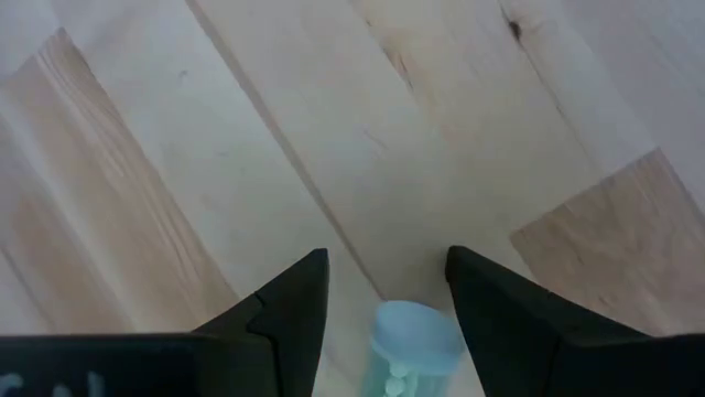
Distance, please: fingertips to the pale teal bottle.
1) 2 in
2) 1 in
2)
